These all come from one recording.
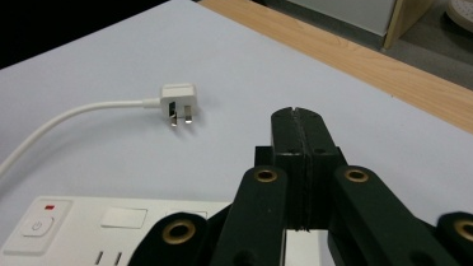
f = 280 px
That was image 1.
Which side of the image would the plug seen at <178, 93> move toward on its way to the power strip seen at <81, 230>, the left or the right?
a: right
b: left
b
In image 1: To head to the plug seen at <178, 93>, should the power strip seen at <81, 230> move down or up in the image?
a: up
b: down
a
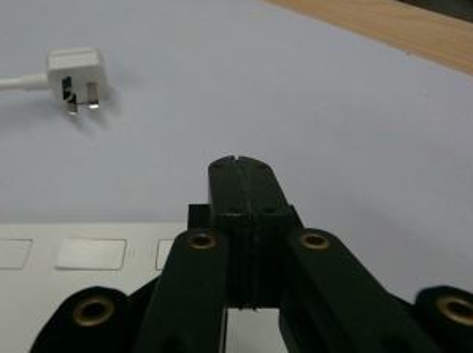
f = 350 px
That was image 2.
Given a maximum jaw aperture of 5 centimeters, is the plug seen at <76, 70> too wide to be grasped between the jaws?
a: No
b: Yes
a
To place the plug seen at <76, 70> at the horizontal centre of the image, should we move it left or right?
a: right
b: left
a
